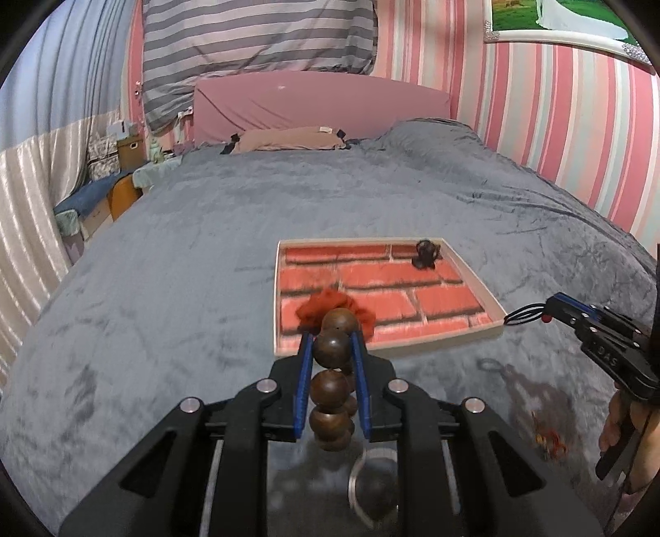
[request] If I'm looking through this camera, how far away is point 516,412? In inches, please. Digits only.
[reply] 8.4
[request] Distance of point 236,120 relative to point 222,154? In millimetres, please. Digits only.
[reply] 458
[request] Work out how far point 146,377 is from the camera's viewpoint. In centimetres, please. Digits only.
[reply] 23.3
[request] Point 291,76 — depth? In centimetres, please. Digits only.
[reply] 138.6
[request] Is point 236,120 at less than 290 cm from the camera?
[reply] Yes
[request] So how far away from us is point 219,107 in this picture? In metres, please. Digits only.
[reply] 1.394
